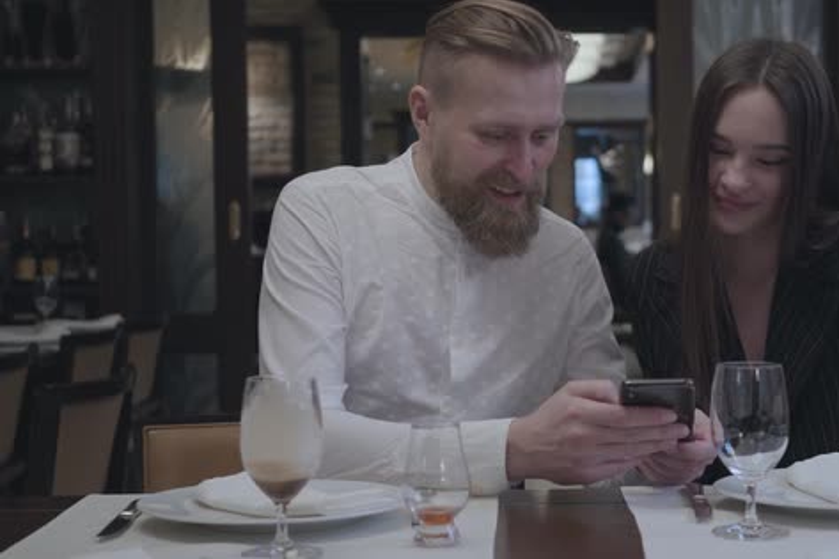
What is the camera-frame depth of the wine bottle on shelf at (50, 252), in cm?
712.1
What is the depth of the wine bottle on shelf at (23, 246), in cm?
705.9
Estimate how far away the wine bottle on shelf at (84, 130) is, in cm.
710.5
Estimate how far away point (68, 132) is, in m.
7.039
